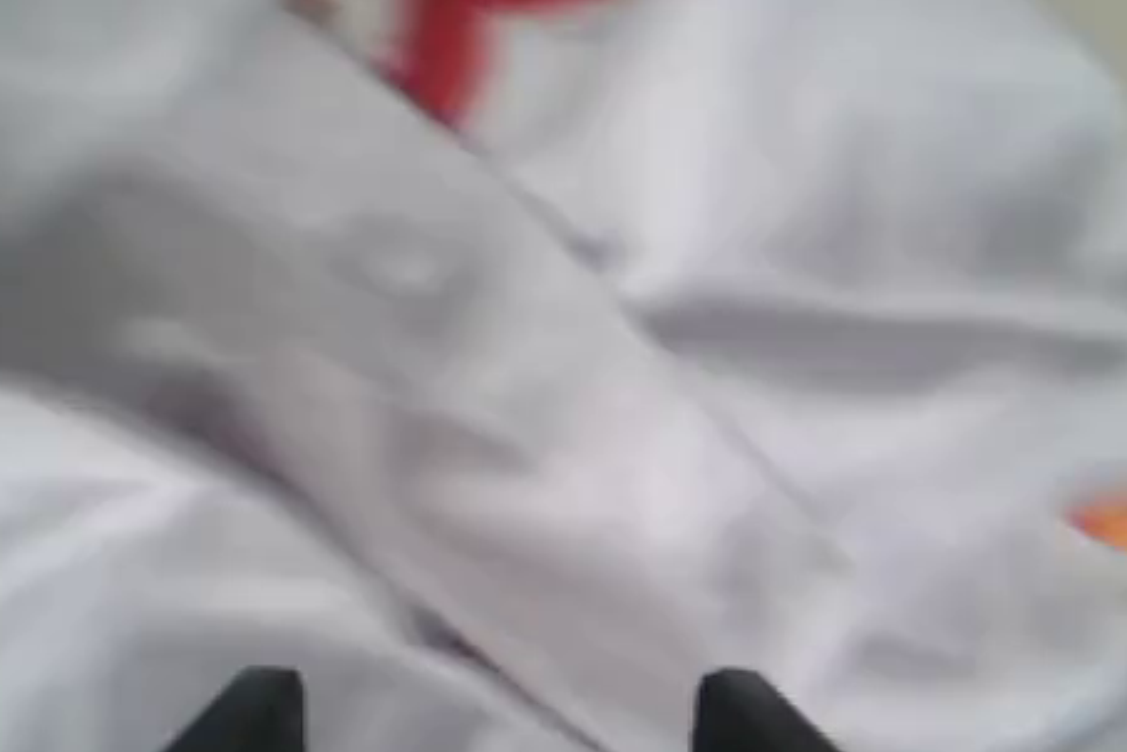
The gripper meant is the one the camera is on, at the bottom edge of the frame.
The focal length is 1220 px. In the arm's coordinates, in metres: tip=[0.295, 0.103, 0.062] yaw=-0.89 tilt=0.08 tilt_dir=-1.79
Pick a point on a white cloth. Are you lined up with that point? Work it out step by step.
White cloth: at (522, 443)
Spot straight below the gripper: (464, 431)
Error right in the picture ≈ 0.009 m
Error up in the picture ≈ -0.002 m
Picture right, in the arm's axes = (cos(yaw), sin(yaw)) = (cos(-0.89), sin(-0.89)) = (0.629, -0.777)
Picture up, in the arm's axes = (-sin(yaw), cos(yaw)) = (0.777, 0.629)
Move = error right × picture right + error up × picture up = 0.009 × (0.629, -0.777) + (-0.002) × (0.777, 0.629) = (0.004, -0.008) m
New position = tip + move = (0.295, 0.103) + (0.004, -0.008) = (0.299, 0.095) m
Length of the move = √(0.004² + (-0.008)²) = 0.009 m
Lined up (within 0.02 m)? 0.009 < 0.02, so yes
